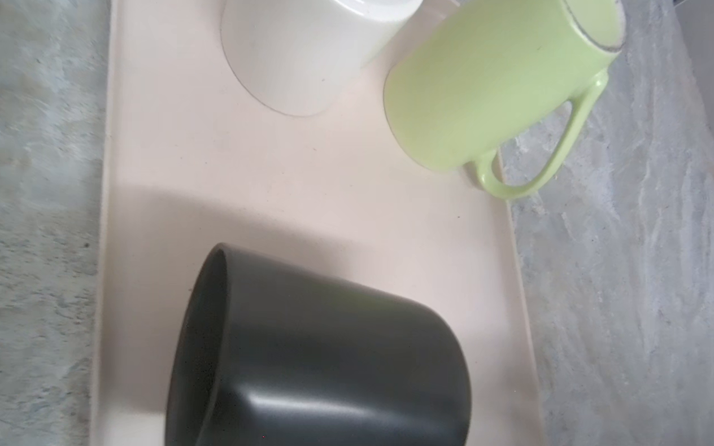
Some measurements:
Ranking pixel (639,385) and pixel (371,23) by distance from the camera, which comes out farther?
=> pixel (639,385)
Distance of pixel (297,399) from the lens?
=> roughly 4.3 in
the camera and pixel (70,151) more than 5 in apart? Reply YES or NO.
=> YES
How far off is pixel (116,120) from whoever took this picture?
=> roughly 6.6 in
